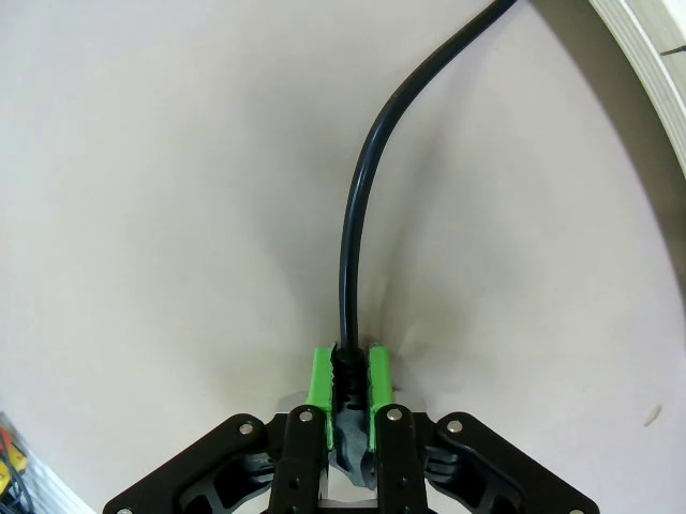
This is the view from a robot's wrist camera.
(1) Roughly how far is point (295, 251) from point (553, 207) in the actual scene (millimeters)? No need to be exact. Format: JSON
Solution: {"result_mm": 109}
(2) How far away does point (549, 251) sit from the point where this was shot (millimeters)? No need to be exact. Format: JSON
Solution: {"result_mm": 149}
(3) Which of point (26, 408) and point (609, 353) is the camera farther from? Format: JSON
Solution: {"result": "point (26, 408)"}
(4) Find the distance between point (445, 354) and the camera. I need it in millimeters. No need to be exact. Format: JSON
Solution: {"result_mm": 163}
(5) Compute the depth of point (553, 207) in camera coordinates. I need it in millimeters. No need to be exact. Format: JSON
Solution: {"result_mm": 145}
